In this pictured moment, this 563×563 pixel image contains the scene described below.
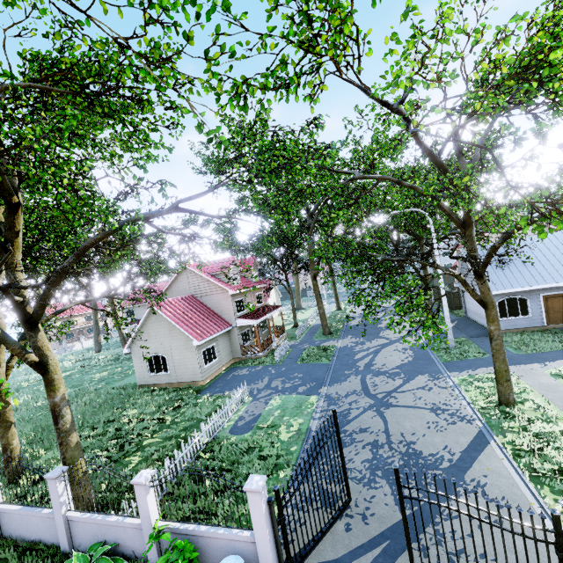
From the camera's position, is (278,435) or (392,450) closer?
(392,450)

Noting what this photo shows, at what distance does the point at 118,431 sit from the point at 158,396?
3.76 m

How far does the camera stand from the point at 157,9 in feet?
16.9

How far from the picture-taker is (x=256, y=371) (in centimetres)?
2172

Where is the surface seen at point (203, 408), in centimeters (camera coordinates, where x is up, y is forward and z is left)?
(-724, 1603, 443)

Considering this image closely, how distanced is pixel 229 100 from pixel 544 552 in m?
11.8

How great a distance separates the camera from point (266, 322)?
3209cm

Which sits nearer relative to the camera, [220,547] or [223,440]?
[220,547]

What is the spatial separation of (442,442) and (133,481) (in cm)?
1044

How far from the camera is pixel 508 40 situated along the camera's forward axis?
511 centimetres

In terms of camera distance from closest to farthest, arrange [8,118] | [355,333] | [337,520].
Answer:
[8,118] < [337,520] < [355,333]

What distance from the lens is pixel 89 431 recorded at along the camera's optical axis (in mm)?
15883

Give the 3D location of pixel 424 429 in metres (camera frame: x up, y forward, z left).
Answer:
(-6.02, 11.43, -5.80)

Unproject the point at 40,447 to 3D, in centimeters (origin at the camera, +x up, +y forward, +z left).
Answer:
(-853, 1448, 1242)

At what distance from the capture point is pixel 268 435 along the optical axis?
1284cm

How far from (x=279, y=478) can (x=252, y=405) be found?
20.4 ft

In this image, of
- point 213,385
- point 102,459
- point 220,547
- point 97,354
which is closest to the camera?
point 220,547

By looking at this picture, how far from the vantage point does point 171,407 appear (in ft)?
56.9

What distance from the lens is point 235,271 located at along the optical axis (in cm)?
2662

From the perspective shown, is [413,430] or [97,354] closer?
[413,430]

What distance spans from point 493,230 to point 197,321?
1955cm

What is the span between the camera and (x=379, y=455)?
10414 mm

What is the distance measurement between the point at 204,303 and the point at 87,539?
59.9 ft
